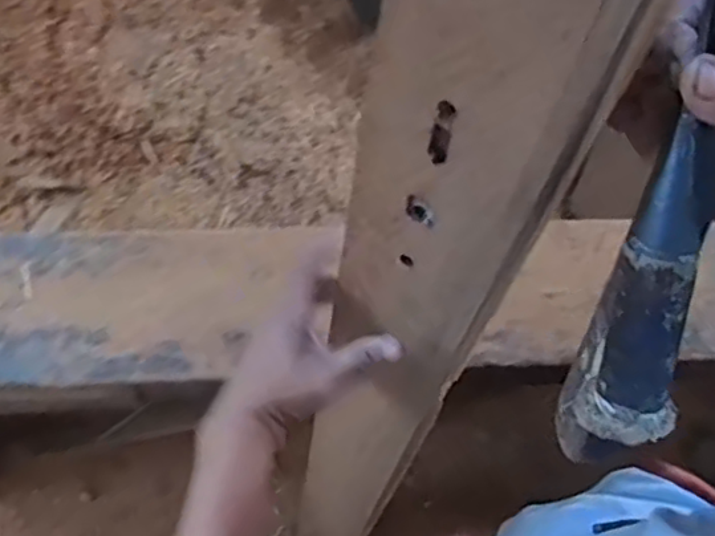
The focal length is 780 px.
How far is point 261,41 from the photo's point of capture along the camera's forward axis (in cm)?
122.1

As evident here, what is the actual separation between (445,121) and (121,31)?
91.2cm

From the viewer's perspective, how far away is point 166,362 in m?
0.88

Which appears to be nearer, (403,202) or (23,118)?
(403,202)

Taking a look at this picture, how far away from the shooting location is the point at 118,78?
1.17 m

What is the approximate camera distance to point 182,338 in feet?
2.90

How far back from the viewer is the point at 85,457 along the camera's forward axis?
144.0 centimetres

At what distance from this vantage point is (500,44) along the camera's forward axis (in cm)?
33.2

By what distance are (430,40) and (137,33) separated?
3.040ft

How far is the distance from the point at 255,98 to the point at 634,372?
944 mm

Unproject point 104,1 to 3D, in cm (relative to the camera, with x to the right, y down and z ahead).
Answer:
(-36.4, -38.7, 115.9)

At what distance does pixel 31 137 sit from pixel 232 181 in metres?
0.29

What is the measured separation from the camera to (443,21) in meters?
0.34

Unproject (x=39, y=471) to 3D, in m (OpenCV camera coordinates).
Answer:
(-0.553, 0.355, 1.439)

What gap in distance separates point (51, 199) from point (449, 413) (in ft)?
2.56

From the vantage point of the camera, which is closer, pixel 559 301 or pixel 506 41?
pixel 506 41

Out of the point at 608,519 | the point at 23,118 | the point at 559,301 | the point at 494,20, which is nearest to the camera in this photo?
the point at 494,20

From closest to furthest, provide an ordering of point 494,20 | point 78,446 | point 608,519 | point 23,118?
1. point 494,20
2. point 608,519
3. point 23,118
4. point 78,446

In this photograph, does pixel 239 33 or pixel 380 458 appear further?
pixel 239 33

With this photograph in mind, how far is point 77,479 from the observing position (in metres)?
1.44

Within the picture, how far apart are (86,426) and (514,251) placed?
3.841ft

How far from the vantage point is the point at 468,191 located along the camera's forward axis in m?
0.43

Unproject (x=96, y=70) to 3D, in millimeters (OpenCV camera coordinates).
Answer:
(-375, -286, 1161)
